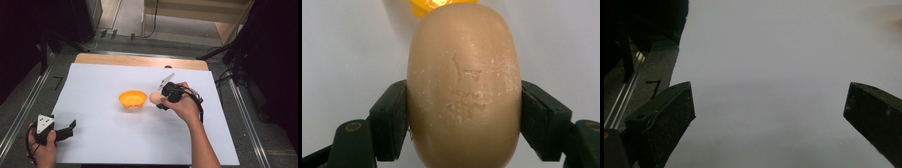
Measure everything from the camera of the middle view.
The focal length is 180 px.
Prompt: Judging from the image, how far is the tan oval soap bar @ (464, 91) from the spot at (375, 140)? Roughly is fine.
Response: The distance is about 4 centimetres.

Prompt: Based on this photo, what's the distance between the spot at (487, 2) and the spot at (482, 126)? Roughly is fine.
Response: I'd say 16 centimetres.

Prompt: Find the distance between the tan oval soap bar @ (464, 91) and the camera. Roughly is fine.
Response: The depth is 7 centimetres.

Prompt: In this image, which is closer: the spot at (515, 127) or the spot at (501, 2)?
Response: That's the spot at (515, 127).

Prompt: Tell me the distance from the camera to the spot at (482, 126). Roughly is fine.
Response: About 8 centimetres.

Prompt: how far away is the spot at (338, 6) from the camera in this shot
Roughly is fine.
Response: 19 centimetres or so.

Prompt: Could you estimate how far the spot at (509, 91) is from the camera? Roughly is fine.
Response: The camera is 8 centimetres from the spot at (509, 91).

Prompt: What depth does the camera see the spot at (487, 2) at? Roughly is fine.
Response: 19 centimetres, roughly.

